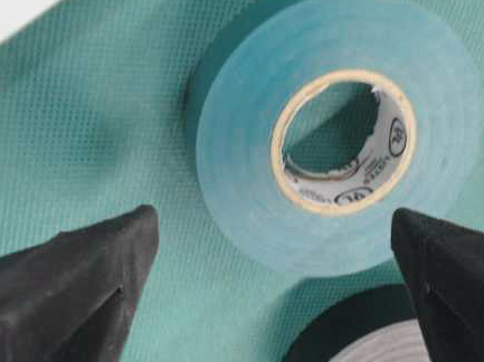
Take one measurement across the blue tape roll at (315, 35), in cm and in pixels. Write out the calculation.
Actual size ≈ 7.3 cm
Edges: (188, 129), (480, 129)
Size in the image = 480 - 188 = 292 px
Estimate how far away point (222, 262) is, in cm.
19.4
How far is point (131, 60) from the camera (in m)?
0.166
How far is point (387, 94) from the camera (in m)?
0.173
